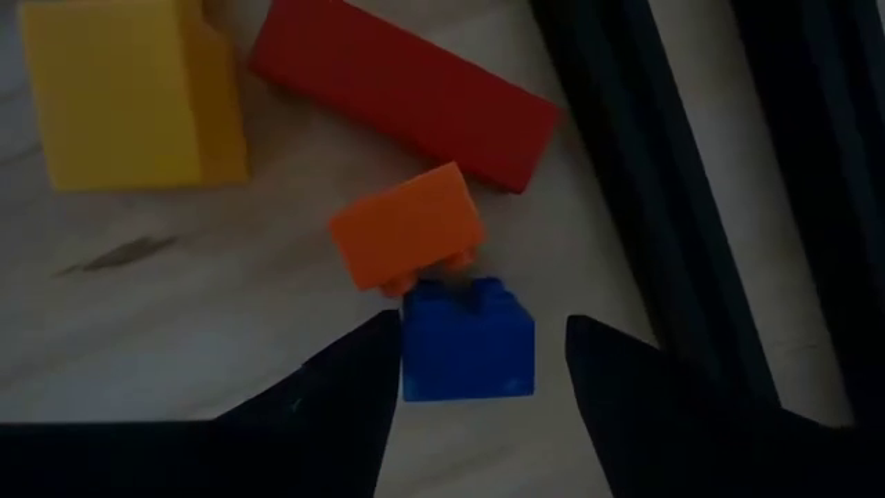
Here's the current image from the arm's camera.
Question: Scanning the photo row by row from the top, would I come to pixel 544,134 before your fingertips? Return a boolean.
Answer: True

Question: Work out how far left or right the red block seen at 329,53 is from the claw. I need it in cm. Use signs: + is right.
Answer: -3.9

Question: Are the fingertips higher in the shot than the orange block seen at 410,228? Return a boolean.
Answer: False

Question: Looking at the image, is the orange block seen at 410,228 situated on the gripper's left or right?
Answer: left

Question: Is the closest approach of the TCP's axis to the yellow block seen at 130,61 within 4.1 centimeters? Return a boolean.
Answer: False

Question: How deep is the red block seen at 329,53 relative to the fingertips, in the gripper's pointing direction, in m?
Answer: 0.022

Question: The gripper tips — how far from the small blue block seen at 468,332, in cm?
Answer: 0.7

